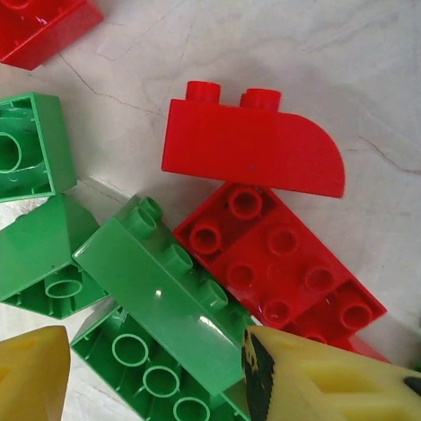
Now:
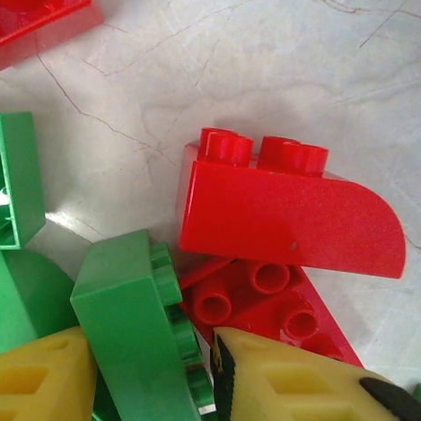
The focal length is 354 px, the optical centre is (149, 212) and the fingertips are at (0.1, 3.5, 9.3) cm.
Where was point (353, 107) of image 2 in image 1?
[317, 52]
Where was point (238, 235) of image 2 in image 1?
[211, 158]
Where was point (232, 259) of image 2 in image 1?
[220, 192]
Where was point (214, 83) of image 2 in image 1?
[197, 52]
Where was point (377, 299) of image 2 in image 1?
[375, 225]
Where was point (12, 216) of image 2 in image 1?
[47, 170]
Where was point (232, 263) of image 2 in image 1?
[219, 199]
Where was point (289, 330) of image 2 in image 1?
[274, 249]
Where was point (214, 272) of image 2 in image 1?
[204, 210]
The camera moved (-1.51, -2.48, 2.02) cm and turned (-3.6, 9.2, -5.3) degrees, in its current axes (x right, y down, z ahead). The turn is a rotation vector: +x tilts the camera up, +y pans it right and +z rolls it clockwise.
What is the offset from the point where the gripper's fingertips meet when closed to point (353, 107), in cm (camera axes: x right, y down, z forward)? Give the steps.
Same point in image 1: (317, 52)
Lens distortion: small
With the camera's turn undone = (317, 52) rotated by (3.6, -9.2, 5.3) degrees = (270, 49)
Disparity in x = 270 − 353 = -83 px
Pixels from centre = 270 − 149 = 121 px
Depth = (focal length × move right − pixels from centre × move ahead) ÷ disparity = (354 × (-1.51) − 121 × 2.02) ÷ (-83) = (-534.54 − 244.42) ÷ (-83) = -778.96 ÷ (-83) = 9.4 cm
Right of the camera = (x − centre x) × depth ÷ focal length = (353 − 149) × 9.4 ÷ 354 = 5.4 cm
Down from the camera = (y − centre y) × depth ÷ focal length = (107 − 212) × 9.4 ÷ 354 = -2.8 cm
Offset = (right, down, depth) − fingertips = (5.4, -2.8, 9.4) − (0.1, 3.5, 9.3) = (5.3, -6.3, 0.1) cm
Between the fingers? no
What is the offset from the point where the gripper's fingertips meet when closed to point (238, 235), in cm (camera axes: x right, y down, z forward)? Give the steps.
Same point in image 1: (211, 158)
Lens distortion: small
With the camera's turn undone = (211, 158) rotated by (3.6, -9.2, 5.3) degrees = (160, 139)
Disparity in y = 139 − 235 = -96 px
Pixels from centre = 139 − 212 = -73 px
Depth = (focal length × move down − pixels from centre × move ahead) ÷ disparity = (354 × (-2.48) − (-73) × 2.02) ÷ (-96) = (-877.92 − (-147.46)) ÷ (-96) = -730.46 ÷ (-96) = 7.6 cm
Right of the camera = (x − centre x) × depth ÷ focal length = (238 − 149) × 7.6 ÷ 354 = 1.9 cm
Down from the camera = (y − centre y) × depth ÷ focal length = (235 − 212) × 7.6 ÷ 354 = 0.5 cm
Offset = (right, down, depth) − fingertips = (1.9, 0.5, 7.6) − (0.1, 3.5, 9.3) = (1.8, -3.0, -1.7) cm
Between the fingers? no
